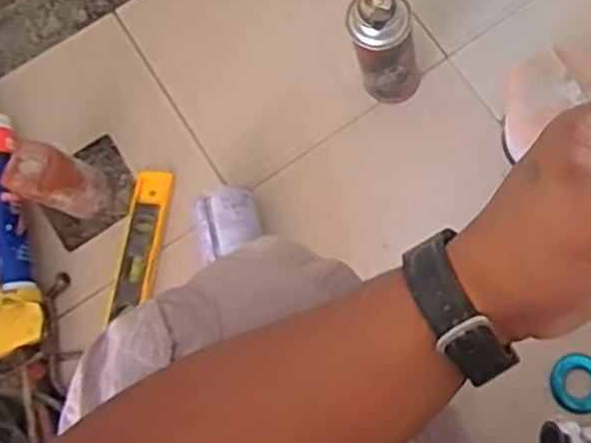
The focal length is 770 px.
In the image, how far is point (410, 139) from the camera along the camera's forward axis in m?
0.898

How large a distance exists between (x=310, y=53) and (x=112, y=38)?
256 mm

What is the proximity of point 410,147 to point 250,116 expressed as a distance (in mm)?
196

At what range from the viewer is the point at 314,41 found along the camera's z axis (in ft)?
3.040

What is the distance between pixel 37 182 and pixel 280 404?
589mm

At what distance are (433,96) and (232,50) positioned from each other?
25.6 cm

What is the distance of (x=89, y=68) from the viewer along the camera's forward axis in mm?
992

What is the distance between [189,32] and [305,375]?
73.0 cm

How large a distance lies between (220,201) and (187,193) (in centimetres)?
8.4

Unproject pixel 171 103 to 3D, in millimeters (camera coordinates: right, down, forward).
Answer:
(-146, -145, 962)

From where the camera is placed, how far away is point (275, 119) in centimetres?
92.9

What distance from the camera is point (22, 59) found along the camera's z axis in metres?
1.052

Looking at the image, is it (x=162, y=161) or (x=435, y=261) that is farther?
(x=162, y=161)

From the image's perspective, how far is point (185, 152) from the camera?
94.4cm

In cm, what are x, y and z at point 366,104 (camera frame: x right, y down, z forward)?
(8.7, -14.1, 91.3)

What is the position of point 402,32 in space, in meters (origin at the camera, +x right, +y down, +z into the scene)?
(0.107, -0.189, 0.747)

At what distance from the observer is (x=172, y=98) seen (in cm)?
96.4

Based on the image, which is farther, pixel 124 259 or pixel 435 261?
pixel 124 259

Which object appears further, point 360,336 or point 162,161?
point 162,161

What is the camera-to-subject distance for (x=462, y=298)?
318mm

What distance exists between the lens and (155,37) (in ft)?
3.251
